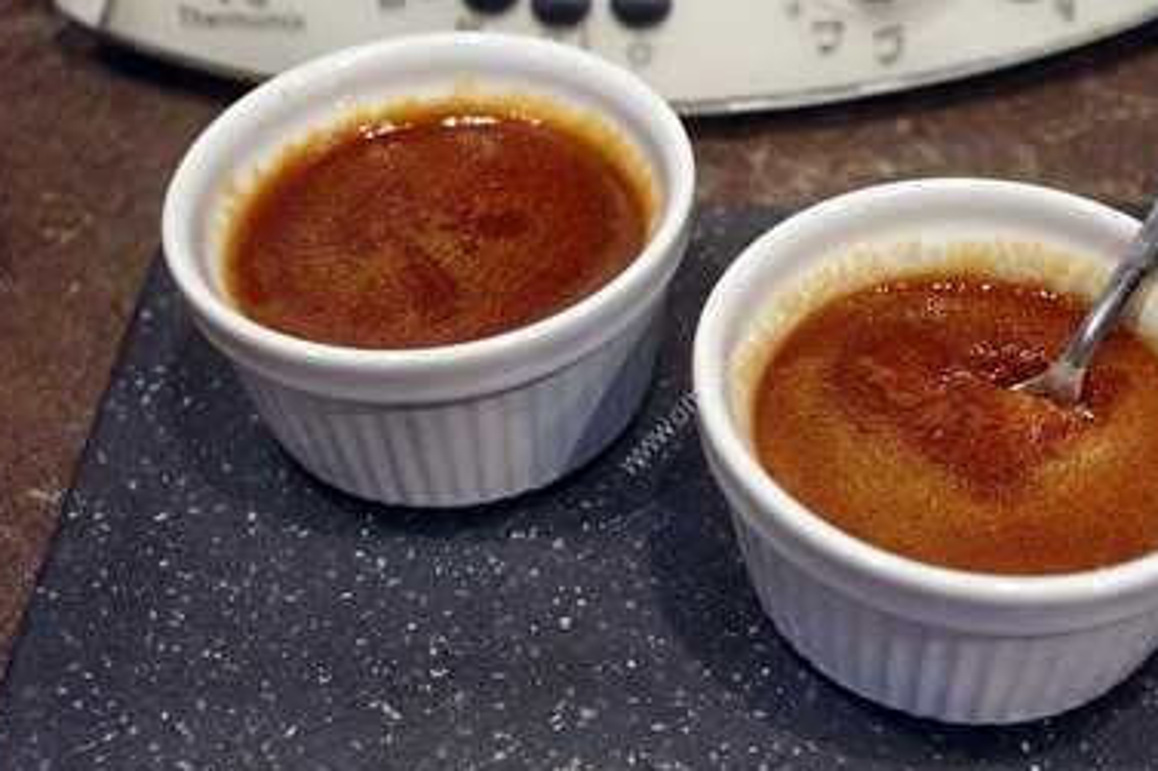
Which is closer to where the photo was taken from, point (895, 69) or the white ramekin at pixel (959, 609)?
white ramekin at pixel (959, 609)
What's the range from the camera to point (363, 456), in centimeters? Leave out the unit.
44.4
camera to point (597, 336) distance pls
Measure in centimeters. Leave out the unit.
43.6
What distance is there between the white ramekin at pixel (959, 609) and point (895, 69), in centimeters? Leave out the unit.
16.9
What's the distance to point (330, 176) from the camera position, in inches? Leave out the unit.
18.7
